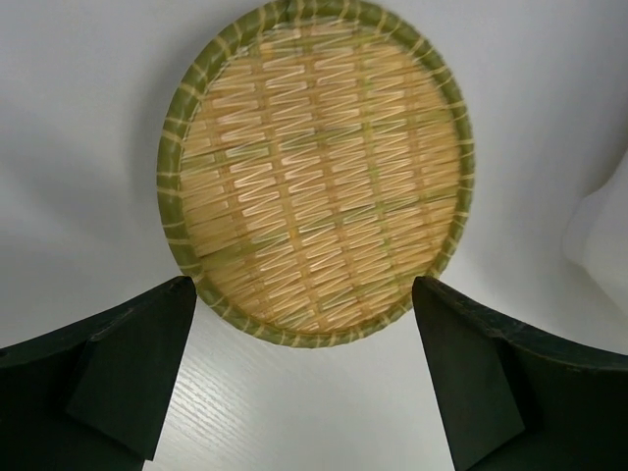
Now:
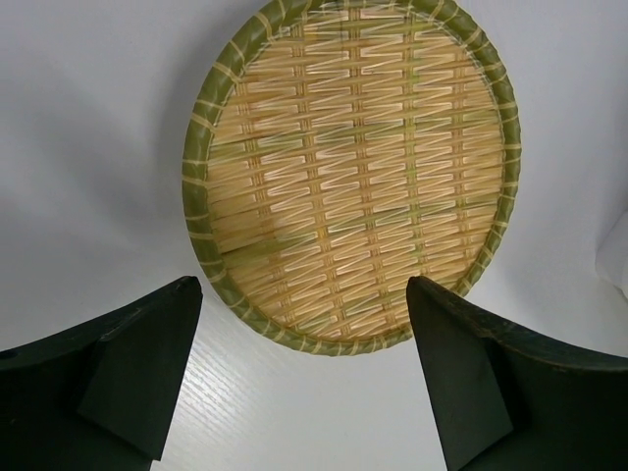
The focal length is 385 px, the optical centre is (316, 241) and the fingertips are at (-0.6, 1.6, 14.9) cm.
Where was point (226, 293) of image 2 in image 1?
[205, 294]
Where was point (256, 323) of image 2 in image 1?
[236, 320]
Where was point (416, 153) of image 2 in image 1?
[376, 154]
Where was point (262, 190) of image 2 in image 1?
[233, 197]
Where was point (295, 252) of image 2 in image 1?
[270, 252]
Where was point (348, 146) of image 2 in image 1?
[312, 151]
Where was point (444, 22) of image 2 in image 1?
[390, 33]
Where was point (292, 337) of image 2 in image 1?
[272, 331]
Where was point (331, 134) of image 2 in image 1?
[294, 142]
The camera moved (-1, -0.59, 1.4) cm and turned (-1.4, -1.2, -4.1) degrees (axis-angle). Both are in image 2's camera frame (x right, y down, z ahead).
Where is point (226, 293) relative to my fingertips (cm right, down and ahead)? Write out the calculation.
In image 1: (205, 294)
Lens distortion: small
Corrected for the turn = (205, 294) rotated by (1.4, 1.2, 4.1) degrees = (211, 276)
Parallax in y = 276 - 293 = -17 px
Pixels from centre = 276 - 241 = 35 px
Depth = (focal length · move down - pixels from centre · move ahead) / parallax = (385 · (-0.59) - 35 · 1.4) / (-17) = (-227.15 - 49) / (-17) = -276.15 / (-17) = 16.2 cm
Right of the camera = (x - centre x) · depth / focal length = (226 - 316) · 16.2 / 385 = -3.8 cm
Down from the camera = (y - centre y) · depth / focal length = (293 - 241) · 16.2 / 385 = 2.2 cm
Offset = (right, down, depth) - fingertips = (-3.8, 2.2, 16.2) - (-0.6, 1.6, 14.9) = (-3.2, 0.6, 1.3) cm
Between the fingers? maybe
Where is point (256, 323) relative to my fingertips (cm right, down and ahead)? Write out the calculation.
In image 1: (236, 320)
Lens distortion: small
Corrected for the turn = (236, 320) rotated by (1.4, 1.2, 4.1) degrees = (240, 304)
Parallax in y = 304 - 323 = -19 px
Pixels from centre = 304 - 241 = 63 px
Depth = (focal length · move down - pixels from centre · move ahead) / parallax = (385 · (-0.59) - 63 · 1.4) / (-19) = (-227.15 - 88.2) / (-19) = -315.35 / (-19) = 16.6 cm
Right of the camera = (x - centre x) · depth / focal length = (256 - 316) · 16.6 / 385 = -2.6 cm
Down from the camera = (y - centre y) · depth / focal length = (323 - 241) · 16.6 / 385 = 3.5 cm
Offset = (right, down, depth) - fingertips = (-2.6, 3.5, 16.6) - (-0.6, 1.6, 14.9) = (-2.0, 1.9, 1.7) cm
Between the fingers? no
